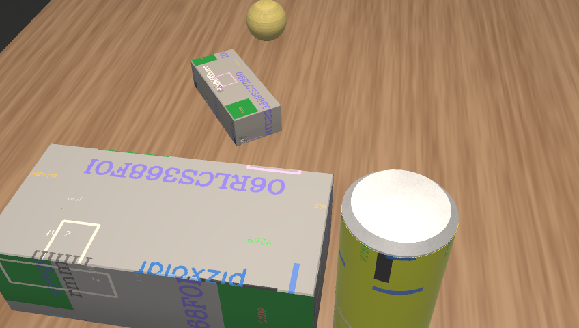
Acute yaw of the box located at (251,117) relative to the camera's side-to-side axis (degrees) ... 62
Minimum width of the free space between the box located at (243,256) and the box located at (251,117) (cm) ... 8.5
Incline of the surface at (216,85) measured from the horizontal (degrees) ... 0
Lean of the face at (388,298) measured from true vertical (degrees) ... 0
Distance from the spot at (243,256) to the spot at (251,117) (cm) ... 17.8
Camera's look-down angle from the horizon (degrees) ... 43
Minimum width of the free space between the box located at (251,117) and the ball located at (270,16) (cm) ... 5.2
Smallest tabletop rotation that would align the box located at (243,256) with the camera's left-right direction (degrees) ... 10
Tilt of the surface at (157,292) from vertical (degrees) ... 0
